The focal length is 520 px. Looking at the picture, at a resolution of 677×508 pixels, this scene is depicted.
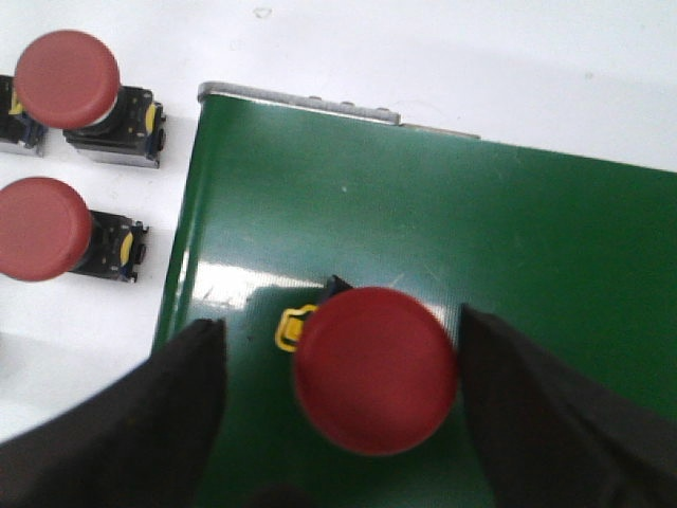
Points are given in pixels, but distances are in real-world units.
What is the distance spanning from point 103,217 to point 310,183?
0.095 metres

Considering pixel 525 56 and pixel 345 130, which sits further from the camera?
pixel 525 56

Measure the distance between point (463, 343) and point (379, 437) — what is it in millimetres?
31

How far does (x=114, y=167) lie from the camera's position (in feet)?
0.879

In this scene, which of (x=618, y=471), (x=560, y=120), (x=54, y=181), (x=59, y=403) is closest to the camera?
(x=618, y=471)

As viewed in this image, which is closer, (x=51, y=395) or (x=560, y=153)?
(x=560, y=153)

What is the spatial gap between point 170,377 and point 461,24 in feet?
0.861

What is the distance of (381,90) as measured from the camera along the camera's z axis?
28.3 centimetres

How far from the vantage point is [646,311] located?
20.1 centimetres

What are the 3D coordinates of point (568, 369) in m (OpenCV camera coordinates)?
(0.040, 0.024, 0.091)

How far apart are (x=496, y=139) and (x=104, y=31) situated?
0.715ft

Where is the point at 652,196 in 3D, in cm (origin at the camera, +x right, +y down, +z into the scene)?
(12.3, -1.3, 20.6)

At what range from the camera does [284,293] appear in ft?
0.643

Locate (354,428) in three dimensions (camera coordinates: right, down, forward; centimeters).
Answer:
(0.4, 4.8, 12.8)

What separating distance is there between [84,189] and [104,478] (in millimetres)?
224

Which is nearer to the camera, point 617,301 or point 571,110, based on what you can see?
point 617,301

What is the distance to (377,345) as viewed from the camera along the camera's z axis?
130mm

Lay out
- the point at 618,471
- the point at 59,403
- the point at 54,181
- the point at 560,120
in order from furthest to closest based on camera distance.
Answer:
the point at 560,120, the point at 59,403, the point at 54,181, the point at 618,471

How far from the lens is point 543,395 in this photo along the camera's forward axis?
89 millimetres

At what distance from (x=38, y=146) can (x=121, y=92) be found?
74 millimetres

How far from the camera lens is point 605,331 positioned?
0.652 ft

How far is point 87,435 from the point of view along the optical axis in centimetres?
7.1

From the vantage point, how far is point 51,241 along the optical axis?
0.615 ft
